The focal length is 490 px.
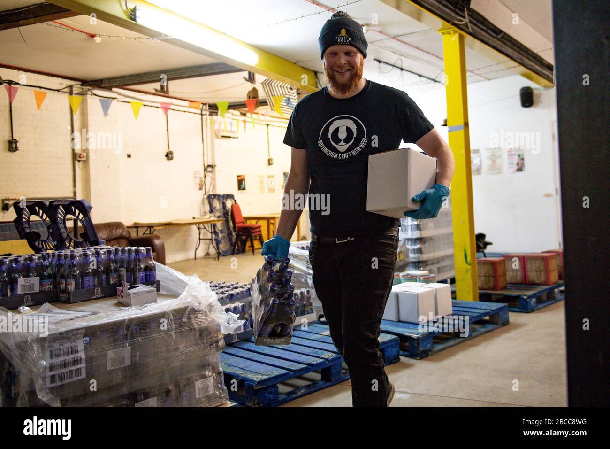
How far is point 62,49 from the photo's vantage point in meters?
7.42

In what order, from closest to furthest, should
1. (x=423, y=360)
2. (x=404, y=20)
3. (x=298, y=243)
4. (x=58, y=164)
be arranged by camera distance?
(x=423, y=360) < (x=298, y=243) < (x=404, y=20) < (x=58, y=164)

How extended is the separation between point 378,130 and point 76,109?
798 cm

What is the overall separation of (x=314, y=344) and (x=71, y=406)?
1.93m

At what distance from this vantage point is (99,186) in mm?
9398

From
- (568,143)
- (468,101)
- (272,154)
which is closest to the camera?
(568,143)

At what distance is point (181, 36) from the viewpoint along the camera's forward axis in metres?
5.82

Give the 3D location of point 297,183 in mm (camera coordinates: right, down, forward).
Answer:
(-38, -199, 2418)

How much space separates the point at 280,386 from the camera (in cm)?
354

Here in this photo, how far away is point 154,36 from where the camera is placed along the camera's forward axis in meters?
5.77

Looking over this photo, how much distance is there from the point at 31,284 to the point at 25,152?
6.45 metres

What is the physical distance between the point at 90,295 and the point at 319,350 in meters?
1.66

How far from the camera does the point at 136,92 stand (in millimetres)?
10227

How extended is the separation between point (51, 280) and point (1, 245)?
1794mm

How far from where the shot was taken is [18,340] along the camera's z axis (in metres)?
2.30

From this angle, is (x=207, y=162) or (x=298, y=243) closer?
(x=298, y=243)

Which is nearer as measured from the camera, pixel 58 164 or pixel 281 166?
pixel 58 164

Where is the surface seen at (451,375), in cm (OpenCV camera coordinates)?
(107, 110, 360)

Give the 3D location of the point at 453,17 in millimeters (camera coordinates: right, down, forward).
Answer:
(1689, -2349, 5605)

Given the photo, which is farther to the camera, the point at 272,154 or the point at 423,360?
the point at 272,154

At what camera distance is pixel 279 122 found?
47.6ft

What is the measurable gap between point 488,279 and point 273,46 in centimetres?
449

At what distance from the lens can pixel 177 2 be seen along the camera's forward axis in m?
5.66
